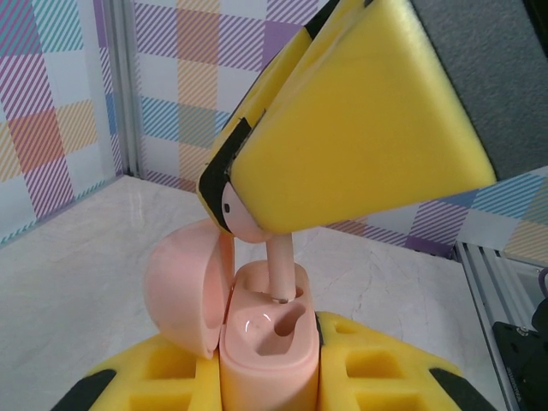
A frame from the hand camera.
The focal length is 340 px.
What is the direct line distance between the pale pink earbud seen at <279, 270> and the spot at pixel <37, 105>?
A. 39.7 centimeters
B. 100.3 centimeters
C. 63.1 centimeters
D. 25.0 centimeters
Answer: C.
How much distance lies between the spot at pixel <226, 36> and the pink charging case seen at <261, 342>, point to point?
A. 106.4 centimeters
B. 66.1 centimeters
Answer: B.
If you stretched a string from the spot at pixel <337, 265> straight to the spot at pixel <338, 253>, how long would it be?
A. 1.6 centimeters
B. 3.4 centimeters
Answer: B.
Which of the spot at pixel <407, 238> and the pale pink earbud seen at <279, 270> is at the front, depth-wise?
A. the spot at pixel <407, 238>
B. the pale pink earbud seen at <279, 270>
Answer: B.
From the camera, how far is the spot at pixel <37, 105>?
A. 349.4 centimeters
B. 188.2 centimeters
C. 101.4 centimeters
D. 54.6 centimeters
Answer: D.
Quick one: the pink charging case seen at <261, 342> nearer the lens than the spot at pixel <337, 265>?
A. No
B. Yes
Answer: B.
